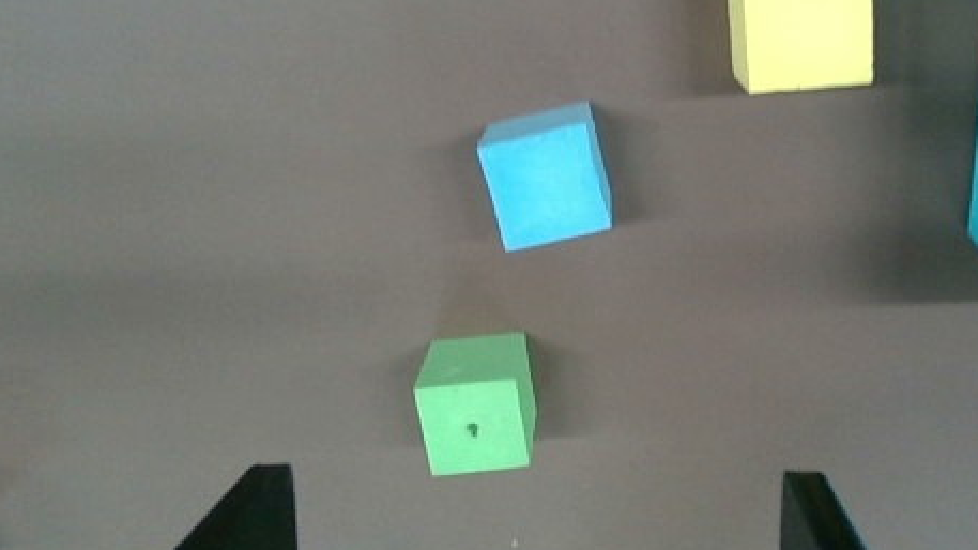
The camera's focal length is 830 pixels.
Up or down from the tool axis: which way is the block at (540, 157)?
up
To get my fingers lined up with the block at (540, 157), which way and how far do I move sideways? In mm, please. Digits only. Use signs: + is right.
-18
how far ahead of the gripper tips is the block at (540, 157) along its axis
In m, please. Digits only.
0.281
